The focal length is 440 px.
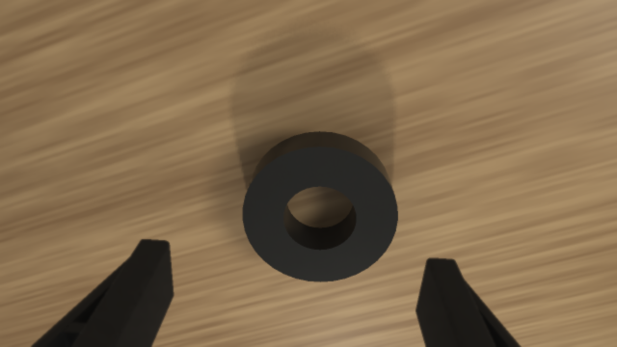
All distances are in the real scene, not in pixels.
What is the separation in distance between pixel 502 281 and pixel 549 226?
38 mm

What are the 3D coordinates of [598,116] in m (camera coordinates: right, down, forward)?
(0.125, -0.025, 0.190)

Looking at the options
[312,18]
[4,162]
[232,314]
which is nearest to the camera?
[312,18]

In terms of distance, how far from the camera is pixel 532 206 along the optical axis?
20.9 centimetres

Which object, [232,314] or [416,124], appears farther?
[232,314]

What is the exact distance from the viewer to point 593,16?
0.571ft

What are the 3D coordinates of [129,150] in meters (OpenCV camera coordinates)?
(-0.082, -0.010, 0.204)

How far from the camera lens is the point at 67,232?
22.3 cm

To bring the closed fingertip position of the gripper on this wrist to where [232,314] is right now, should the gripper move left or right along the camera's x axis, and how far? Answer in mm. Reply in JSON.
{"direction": "left", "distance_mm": 38}

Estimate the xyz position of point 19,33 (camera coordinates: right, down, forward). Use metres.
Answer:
(-0.119, -0.058, 0.183)

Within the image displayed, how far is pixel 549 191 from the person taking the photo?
8.11 inches

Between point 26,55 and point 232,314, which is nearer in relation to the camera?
point 26,55

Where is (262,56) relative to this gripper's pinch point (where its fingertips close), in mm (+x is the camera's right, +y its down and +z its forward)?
(-16, -77, 66)

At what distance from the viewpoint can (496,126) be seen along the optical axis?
194mm

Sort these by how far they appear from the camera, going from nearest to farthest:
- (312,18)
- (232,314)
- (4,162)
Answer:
(312,18)
(4,162)
(232,314)

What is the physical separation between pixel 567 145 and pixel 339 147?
103 mm

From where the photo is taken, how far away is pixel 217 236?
0.727 feet

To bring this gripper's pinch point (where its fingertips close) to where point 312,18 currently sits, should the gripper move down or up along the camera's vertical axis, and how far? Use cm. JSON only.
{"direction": "up", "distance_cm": 9.0}

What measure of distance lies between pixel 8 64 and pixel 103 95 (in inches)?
1.61

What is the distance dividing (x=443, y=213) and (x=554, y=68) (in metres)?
0.078

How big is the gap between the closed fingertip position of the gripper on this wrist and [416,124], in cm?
10.4

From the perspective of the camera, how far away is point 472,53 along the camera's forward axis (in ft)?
0.594

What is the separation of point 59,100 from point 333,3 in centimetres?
12.6

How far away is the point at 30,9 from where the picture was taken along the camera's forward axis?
0.179 m

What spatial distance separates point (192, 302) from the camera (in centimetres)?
24.0

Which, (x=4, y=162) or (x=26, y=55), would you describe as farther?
(x=4, y=162)

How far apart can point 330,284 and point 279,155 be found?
3.36 inches
